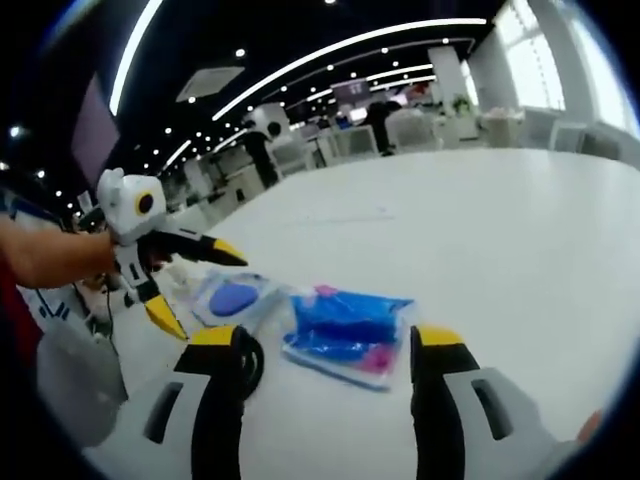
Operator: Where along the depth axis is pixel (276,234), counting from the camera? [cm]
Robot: 52.4
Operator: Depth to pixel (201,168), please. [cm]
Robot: 469.9
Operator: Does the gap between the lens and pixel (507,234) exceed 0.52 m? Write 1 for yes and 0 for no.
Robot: 0
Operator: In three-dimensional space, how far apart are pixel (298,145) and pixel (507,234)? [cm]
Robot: 292.6
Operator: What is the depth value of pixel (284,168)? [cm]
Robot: 293.0
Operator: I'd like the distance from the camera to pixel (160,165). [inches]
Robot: 157.8
